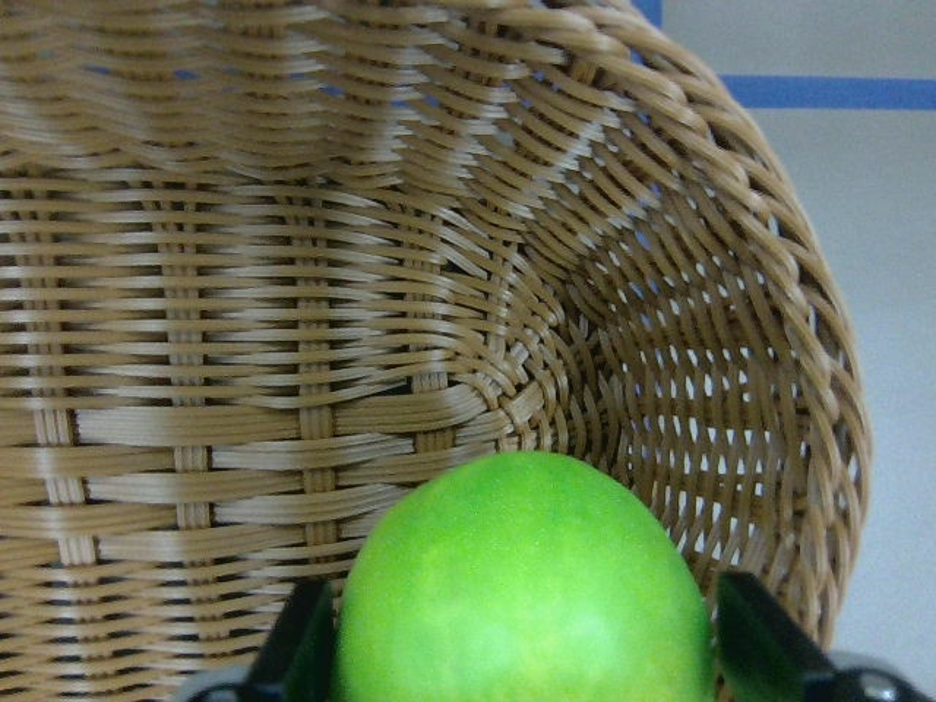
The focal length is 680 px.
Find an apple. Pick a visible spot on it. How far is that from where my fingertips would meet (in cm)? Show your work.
Where the fingertips would meet: pixel (521, 595), depth ≈ 16.0 cm
Apple: pixel (518, 581), depth ≈ 13.5 cm
Ahead = object depth - fingertip depth = 13.5 - 16.0 = -2.5 cm
Right of the fingertips ≈ -0.2 cm
Down from the fingertips ≈ -1.2 cm
Total distance = √(ahead² + right² + down²) = √((-2.5)² + (-0.2)² + (-1.2)²) = 2.8 cm
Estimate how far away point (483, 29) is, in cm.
14.1
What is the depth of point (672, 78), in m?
0.146
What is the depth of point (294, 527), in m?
0.197
